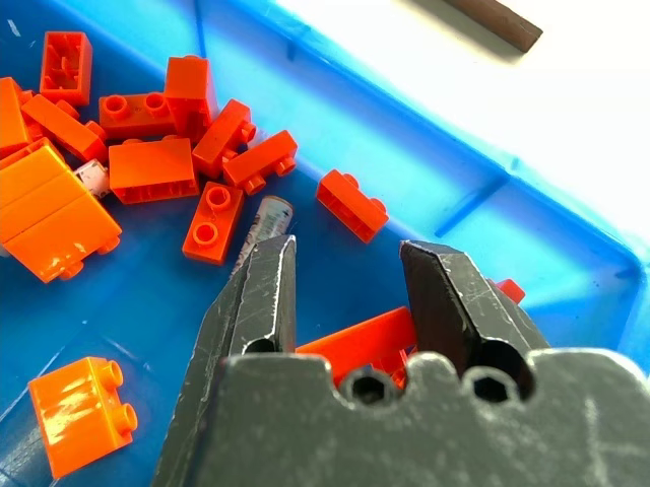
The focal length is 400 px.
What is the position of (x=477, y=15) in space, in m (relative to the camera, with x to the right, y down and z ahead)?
(0.093, -0.134, 0.233)

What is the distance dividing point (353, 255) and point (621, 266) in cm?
9.3

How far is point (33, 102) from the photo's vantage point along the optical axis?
0.157 m

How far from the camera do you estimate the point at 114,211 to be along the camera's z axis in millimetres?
163

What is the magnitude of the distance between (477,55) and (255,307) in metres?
0.222

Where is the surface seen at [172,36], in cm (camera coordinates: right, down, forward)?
(-6.7, -9.5, 18.0)

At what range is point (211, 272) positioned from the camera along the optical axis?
0.524ft

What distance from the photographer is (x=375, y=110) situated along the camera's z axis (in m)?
0.159

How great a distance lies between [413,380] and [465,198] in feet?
0.370

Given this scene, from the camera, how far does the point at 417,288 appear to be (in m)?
0.092

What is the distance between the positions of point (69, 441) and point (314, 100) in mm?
147

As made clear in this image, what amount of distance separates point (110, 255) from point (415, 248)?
4.82 inches

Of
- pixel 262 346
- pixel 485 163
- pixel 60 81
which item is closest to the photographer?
pixel 262 346

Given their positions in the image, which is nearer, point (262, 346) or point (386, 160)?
point (262, 346)

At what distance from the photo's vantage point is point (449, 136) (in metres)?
0.144

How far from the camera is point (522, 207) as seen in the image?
140mm

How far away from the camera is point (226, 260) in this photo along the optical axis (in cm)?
16.2

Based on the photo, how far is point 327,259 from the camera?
16.6 centimetres

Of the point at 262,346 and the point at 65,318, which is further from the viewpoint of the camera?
the point at 65,318

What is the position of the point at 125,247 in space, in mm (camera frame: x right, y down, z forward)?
(-78, 2, 159)

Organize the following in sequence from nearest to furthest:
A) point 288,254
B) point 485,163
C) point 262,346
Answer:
point 262,346 < point 288,254 < point 485,163

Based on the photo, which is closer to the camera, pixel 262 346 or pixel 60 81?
pixel 262 346

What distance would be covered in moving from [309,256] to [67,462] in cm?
10.4
